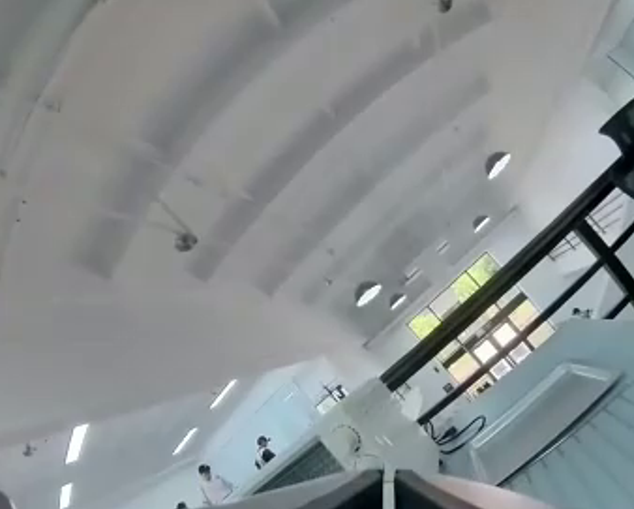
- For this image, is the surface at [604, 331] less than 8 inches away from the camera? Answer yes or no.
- no
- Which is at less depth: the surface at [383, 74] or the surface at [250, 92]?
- Pretty sure it's the surface at [250, 92].
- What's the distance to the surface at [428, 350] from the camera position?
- The surface at [428, 350] sits about 36.7 inches away.
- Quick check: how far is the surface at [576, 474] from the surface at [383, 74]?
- They're about 158.9 inches apart.
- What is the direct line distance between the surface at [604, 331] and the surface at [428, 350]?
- I get 23.9 inches.
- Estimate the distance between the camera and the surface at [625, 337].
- It's 12.8 inches away.
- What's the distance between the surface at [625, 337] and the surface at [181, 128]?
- roughly 124.0 inches
